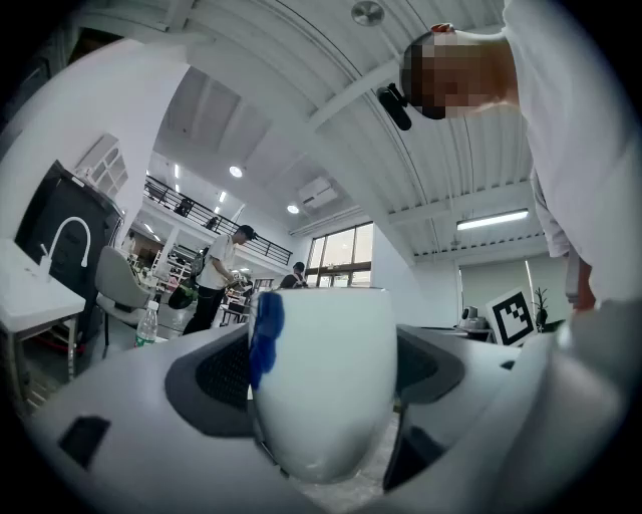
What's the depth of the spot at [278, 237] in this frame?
711 centimeters.
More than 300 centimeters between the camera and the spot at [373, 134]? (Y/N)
N.
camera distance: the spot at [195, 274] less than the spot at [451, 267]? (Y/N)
Y.
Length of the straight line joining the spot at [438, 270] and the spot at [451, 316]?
112 centimeters.
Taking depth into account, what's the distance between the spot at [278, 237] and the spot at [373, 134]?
638 centimeters.
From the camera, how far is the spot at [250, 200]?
609 centimeters.
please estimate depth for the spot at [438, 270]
310 centimeters.
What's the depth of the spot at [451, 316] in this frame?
252 centimeters.
